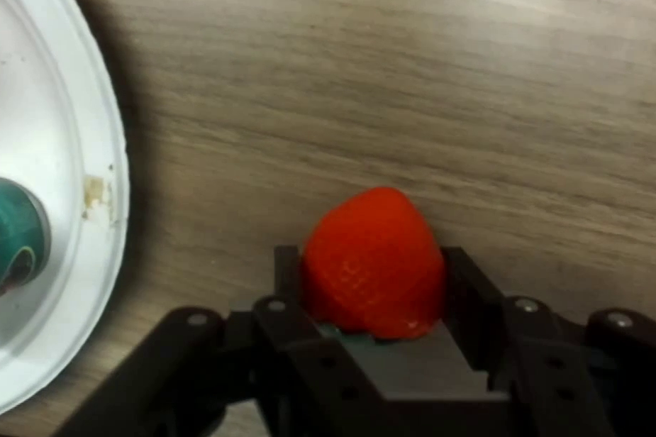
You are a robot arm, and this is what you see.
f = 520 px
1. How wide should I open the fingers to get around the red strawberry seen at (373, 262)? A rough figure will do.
My estimate is 41 millimetres.
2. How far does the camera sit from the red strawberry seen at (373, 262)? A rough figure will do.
Looks like 146 millimetres.
